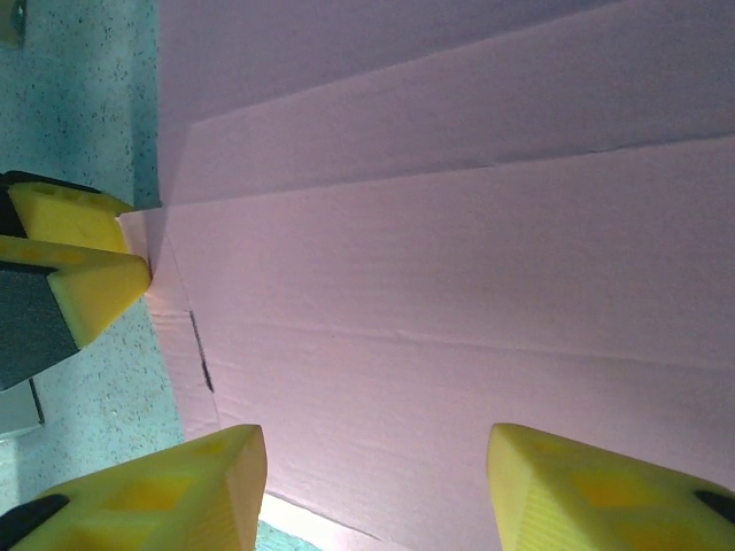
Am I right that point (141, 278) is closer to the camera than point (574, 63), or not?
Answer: No
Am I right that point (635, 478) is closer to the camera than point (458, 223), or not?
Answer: Yes
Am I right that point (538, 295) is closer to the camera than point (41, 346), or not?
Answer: Yes
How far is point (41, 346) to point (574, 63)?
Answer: Roughly 20.6 centimeters
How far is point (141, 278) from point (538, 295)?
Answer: Roughly 16.7 centimeters
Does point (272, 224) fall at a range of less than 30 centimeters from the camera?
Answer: Yes
